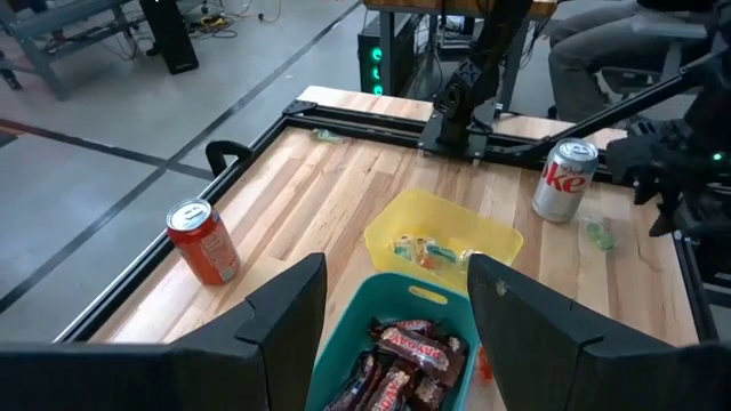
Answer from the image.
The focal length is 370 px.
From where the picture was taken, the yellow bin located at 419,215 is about 575 mm away.
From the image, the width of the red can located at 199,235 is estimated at 62 mm.
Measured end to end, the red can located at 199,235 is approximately 128 mm.
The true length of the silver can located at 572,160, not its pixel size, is 128 mm.
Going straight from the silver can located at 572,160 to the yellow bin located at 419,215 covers 227 mm.
